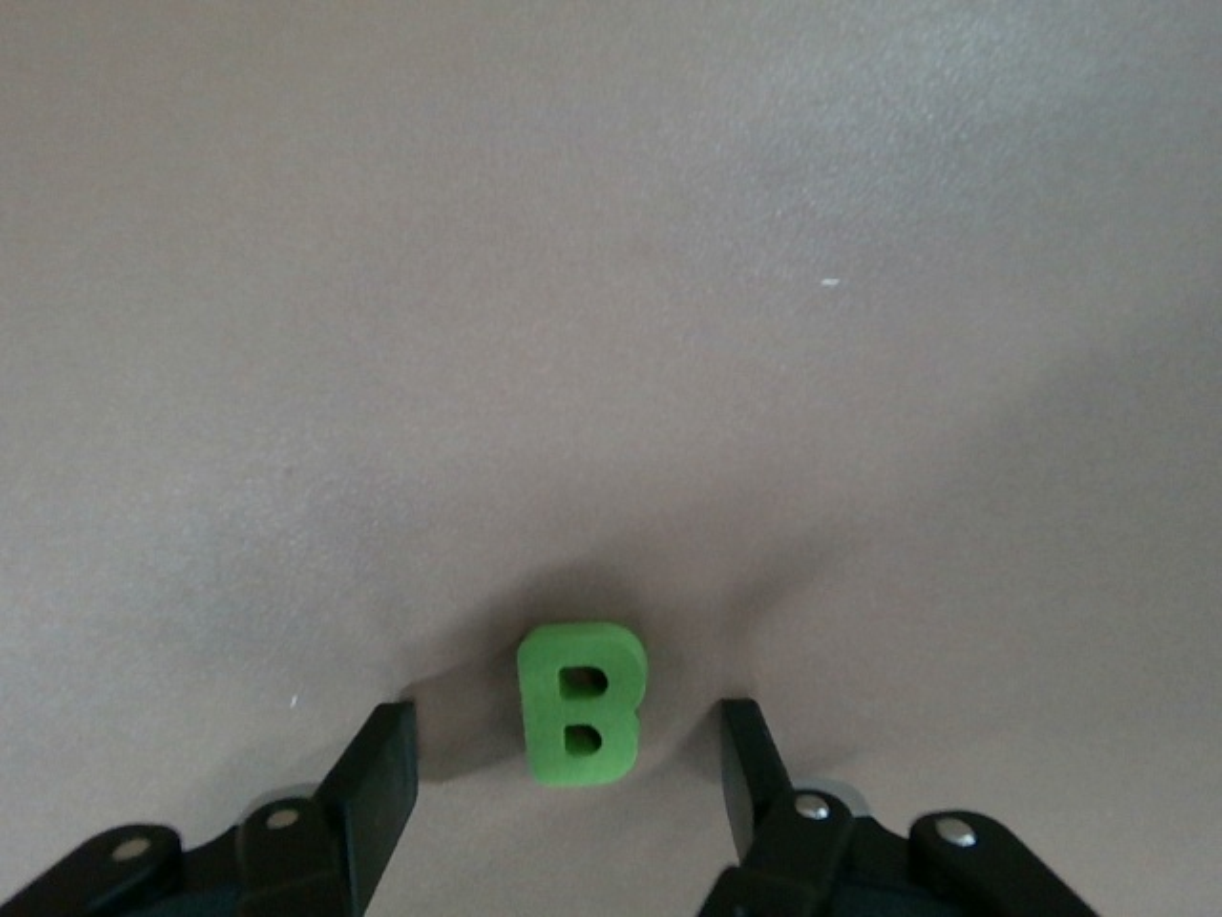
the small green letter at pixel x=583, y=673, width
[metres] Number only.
0.022

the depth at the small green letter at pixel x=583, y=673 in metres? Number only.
0.146

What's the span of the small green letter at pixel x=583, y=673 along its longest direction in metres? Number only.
0.032

